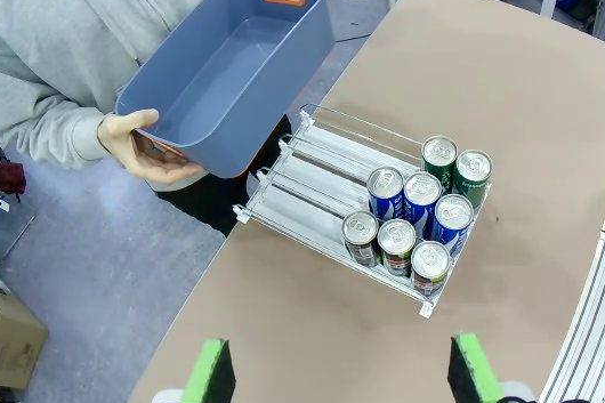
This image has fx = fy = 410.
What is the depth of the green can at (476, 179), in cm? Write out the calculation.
True span ~ 4.9 cm
Opposite edges: (455, 173), (488, 183)
Apparent span = sqrt((488 - 455)**2 + (183 - 173)**2) = 34 px
Distance from the camera = focal length * true span / apparent span = 410 * 4.9 / 34 = 59.1 cm
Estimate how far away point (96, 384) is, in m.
1.511
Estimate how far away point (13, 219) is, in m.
1.983
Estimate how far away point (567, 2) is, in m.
1.986
